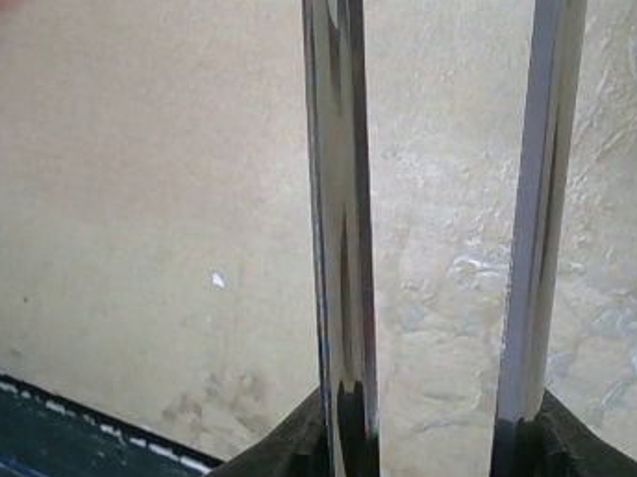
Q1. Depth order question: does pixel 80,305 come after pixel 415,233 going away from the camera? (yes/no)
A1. Yes

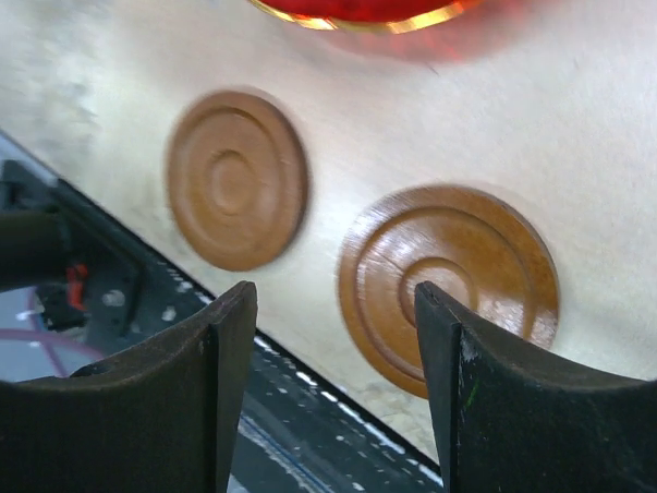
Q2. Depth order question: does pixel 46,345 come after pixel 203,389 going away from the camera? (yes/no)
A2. Yes

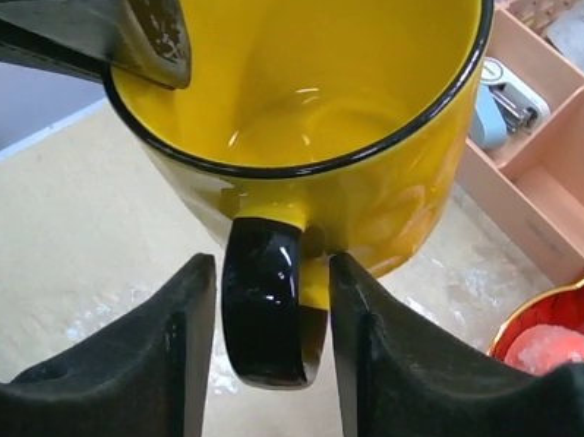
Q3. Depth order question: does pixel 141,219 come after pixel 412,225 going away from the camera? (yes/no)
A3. Yes

